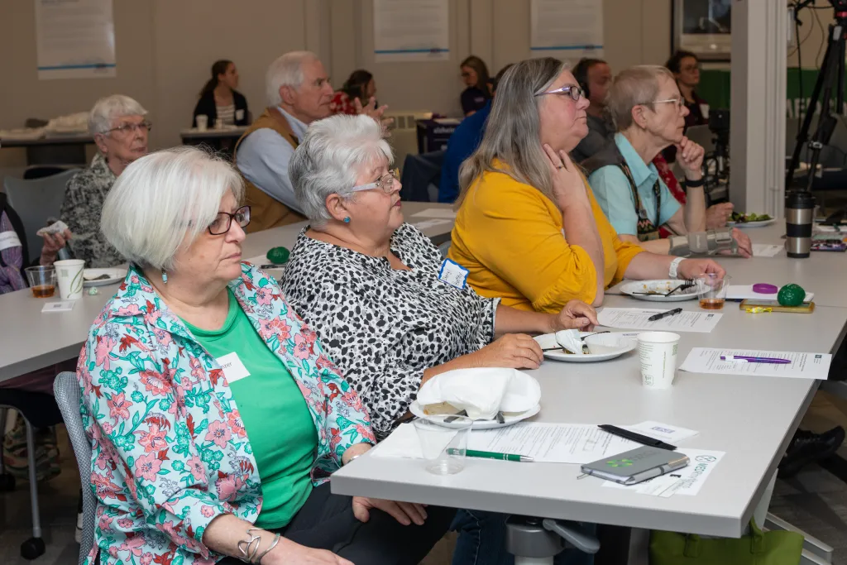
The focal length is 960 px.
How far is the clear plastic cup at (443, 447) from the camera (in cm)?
150.0
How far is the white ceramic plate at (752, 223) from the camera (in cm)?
409.4
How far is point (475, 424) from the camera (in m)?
1.650
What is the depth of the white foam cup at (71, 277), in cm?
289.6
